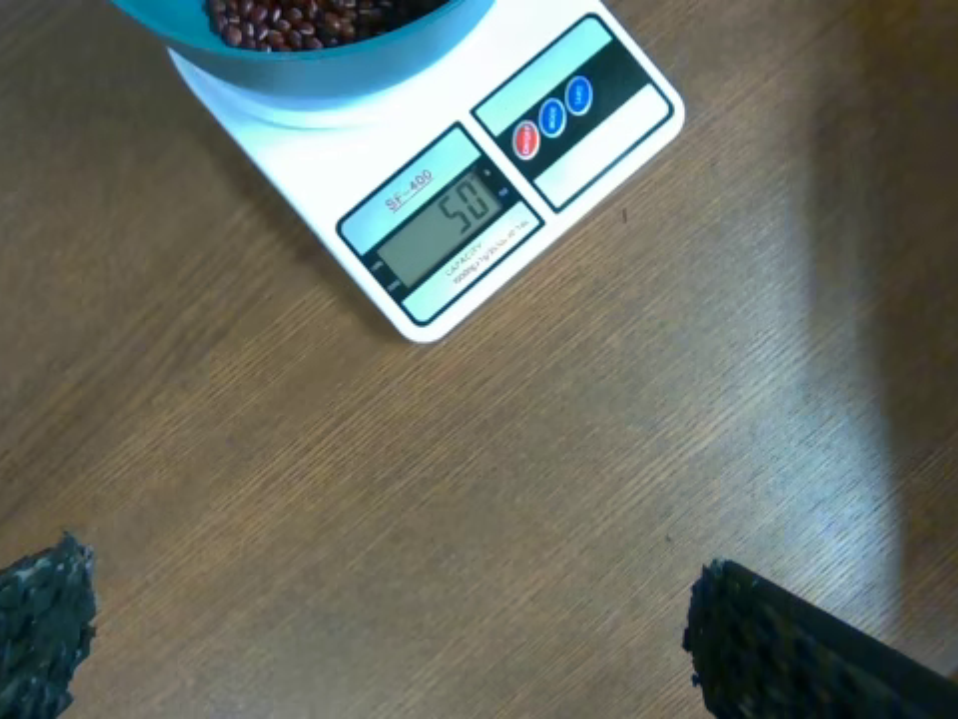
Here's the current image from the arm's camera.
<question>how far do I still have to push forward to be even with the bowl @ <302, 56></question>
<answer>around 13.6 centimetres</answer>
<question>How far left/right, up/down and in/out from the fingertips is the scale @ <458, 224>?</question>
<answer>right: 2.3 centimetres, up: 0.5 centimetres, forward: 19.2 centimetres</answer>
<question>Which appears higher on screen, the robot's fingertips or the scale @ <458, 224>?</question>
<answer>the scale @ <458, 224></answer>
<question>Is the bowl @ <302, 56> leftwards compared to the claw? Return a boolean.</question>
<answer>true</answer>
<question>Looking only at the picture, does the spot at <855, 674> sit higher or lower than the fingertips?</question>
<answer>lower</answer>
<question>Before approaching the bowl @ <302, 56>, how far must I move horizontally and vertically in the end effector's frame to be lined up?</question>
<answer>left: 2.8 centimetres, up: 6.9 centimetres</answer>
